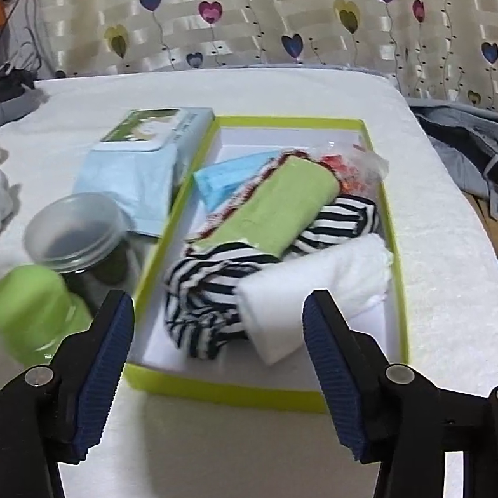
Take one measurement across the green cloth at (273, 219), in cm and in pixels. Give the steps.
Real span ≈ 4.1 cm
Endpoints: (251, 196), (293, 241)
Span in pixels = √((293 - 251)² + (241 - 196)²) = 62 px
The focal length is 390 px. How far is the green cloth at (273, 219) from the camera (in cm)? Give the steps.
Depth = focal length · real span / span in pixels = 390 · 4.1 / 62 = 25.8 cm
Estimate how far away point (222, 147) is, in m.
0.40
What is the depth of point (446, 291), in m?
0.23
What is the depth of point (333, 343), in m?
0.09
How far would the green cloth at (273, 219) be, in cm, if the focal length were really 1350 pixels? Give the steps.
Depth = focal length · real span / span in pixels = 1350 · 4.1 / 62 = 89.3 cm
